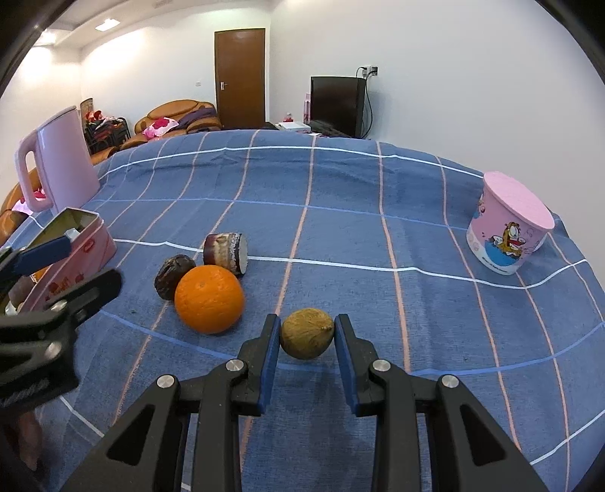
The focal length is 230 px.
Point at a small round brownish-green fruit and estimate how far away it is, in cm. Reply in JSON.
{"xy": [307, 338], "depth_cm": 10.7}
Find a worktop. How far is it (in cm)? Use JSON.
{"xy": [340, 182], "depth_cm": 27.5}
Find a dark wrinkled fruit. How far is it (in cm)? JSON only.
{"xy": [172, 277], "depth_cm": 14.4}
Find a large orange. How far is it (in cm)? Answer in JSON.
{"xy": [209, 299], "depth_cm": 12.8}
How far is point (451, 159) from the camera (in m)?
0.859
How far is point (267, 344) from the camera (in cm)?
9.1
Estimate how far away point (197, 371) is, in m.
0.123
